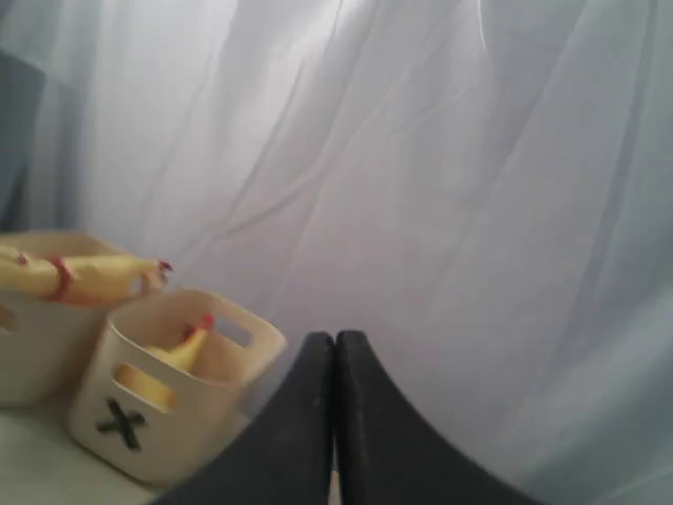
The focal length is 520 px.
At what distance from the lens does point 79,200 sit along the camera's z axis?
39.92 inches

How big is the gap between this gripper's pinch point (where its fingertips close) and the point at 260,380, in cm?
60.5

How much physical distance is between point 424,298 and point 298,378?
2.489 feet

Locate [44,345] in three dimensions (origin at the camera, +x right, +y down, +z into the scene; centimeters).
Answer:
(-31.1, 12.3, 56.0)

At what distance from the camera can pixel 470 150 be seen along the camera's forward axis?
807mm

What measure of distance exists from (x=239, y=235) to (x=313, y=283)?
0.160m

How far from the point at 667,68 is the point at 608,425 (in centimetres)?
51.3

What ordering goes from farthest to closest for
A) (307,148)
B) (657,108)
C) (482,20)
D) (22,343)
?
(307,148)
(482,20)
(657,108)
(22,343)

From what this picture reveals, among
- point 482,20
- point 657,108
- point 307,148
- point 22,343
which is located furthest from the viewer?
point 307,148

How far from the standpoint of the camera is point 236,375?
0.768 meters

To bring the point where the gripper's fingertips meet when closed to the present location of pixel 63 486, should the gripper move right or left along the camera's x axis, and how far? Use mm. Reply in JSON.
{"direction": "left", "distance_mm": 266}

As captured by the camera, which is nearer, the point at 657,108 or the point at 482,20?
the point at 657,108

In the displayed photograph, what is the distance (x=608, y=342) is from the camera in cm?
75.9

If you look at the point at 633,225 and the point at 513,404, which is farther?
the point at 513,404

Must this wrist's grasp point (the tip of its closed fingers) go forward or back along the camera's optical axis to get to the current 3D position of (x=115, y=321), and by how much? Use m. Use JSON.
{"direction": "forward", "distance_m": 0.476}

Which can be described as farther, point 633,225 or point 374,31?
point 374,31

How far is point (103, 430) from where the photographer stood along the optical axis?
1.823 ft

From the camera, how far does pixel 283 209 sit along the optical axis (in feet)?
2.932

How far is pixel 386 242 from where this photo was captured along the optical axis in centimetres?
84.7

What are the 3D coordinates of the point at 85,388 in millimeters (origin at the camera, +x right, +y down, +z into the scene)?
(-270, 172, 568)

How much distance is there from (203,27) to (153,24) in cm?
10.9

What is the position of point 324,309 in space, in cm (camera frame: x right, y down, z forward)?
(-1.8, 13.5, 87.8)

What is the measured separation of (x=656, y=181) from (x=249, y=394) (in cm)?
63.3

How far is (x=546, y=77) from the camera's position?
77.1 centimetres

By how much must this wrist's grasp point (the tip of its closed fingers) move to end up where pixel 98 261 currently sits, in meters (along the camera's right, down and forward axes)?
(-0.279, 0.003, 0.491)

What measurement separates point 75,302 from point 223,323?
28.0cm

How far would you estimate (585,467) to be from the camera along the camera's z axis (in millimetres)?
769
